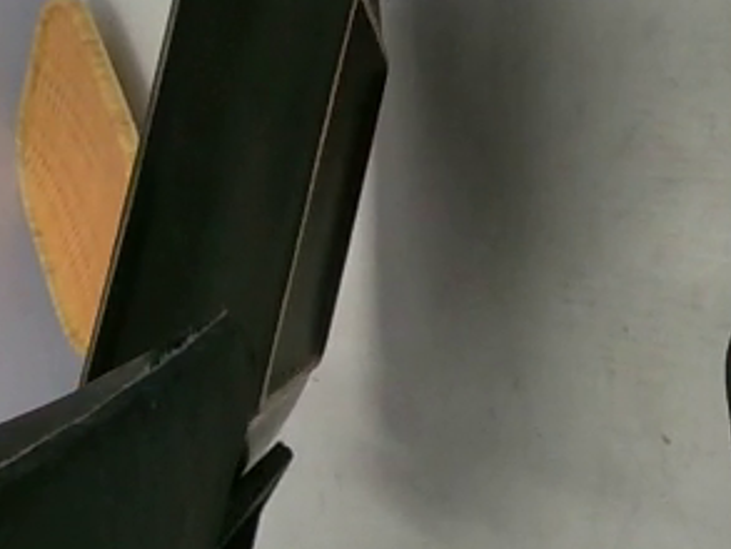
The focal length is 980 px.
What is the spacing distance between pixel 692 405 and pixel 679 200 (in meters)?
0.059

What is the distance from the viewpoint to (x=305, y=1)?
220 mm

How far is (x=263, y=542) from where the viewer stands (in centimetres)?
53.5

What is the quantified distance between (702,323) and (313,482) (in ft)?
0.848

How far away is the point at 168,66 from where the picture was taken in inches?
7.72

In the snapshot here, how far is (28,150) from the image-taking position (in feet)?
2.370

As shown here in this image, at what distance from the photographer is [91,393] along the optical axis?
0.117 m

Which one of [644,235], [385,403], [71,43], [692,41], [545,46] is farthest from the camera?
[71,43]

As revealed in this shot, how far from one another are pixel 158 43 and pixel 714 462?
1.354 feet

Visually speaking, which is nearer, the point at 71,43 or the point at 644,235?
the point at 644,235

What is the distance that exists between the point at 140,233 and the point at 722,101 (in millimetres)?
151

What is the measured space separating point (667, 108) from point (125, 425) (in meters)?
0.199

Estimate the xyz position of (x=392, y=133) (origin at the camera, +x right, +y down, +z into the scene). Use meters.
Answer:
(0.012, -0.055, 0.383)

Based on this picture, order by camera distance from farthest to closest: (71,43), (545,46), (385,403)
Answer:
(71,43), (385,403), (545,46)

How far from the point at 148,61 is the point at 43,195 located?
0.569 feet

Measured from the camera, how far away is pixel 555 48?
0.983 ft

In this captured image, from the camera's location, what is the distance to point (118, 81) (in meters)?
0.630

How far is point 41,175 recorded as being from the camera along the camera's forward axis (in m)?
0.712

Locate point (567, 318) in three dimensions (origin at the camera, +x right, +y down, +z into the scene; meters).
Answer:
(0.065, 0.014, 0.311)

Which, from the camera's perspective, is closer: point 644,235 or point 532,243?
point 644,235

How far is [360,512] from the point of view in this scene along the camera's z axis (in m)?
0.442

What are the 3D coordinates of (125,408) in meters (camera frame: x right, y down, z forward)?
(-0.025, 0.014, 0.112)
